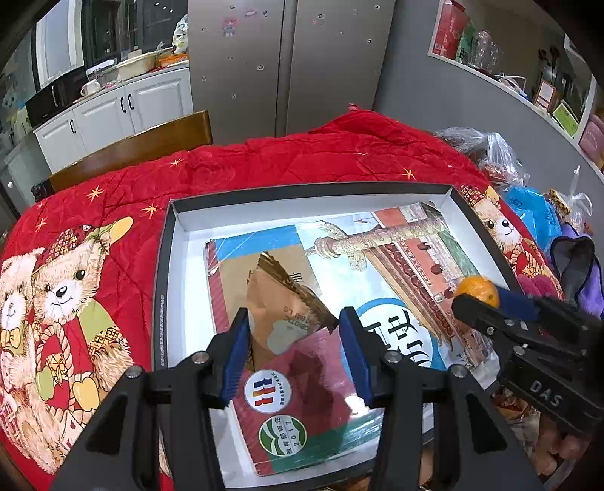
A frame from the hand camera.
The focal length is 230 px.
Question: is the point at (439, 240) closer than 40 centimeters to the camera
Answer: yes

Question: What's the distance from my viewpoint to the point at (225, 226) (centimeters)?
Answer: 19.4 centimeters

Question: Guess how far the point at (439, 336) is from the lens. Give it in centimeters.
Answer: 15.2 centimeters

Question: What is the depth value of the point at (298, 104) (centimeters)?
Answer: 92.3 centimeters

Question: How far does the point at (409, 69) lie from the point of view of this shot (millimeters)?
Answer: 712 millimeters

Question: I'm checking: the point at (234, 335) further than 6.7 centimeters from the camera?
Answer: yes

